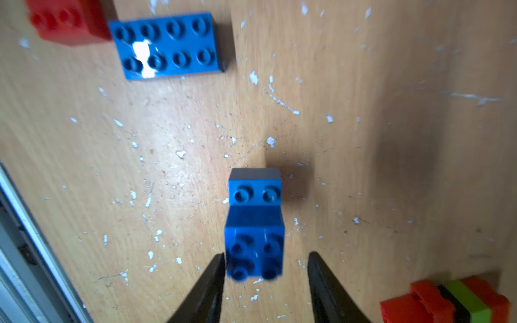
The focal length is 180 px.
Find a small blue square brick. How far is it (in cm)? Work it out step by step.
Location: (255, 252)
Edge pixels: (225, 225), (284, 225)
Size in pixels = 284 − 225 = 59 px
Real size ≈ 3.1 cm
Depth = focal length × real size ÷ size in pixels = 180 × 3.1 ÷ 59 = 9.5 cm
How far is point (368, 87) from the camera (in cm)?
14.4
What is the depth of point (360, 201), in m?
0.18
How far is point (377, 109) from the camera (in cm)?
15.0
